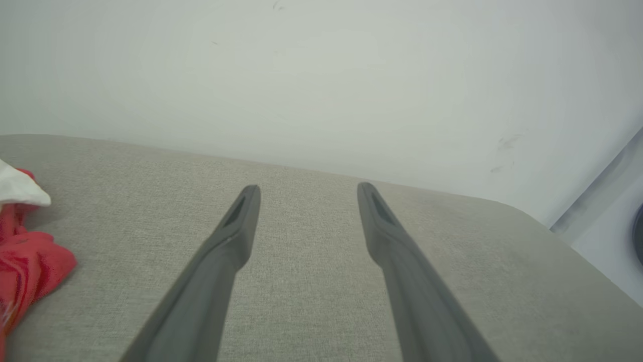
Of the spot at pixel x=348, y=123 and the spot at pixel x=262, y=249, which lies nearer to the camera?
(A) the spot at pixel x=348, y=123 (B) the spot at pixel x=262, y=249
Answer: (B)
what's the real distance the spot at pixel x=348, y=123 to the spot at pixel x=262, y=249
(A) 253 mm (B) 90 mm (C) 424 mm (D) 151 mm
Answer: (C)
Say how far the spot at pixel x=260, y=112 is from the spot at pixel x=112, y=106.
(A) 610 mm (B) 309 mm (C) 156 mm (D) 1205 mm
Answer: (B)
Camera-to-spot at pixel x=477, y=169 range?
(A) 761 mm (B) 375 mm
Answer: (A)
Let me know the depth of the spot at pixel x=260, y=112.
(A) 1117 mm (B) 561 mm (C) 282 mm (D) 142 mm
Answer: (B)
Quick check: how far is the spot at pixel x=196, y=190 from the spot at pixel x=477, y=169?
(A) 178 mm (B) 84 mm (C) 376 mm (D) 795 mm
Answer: (D)
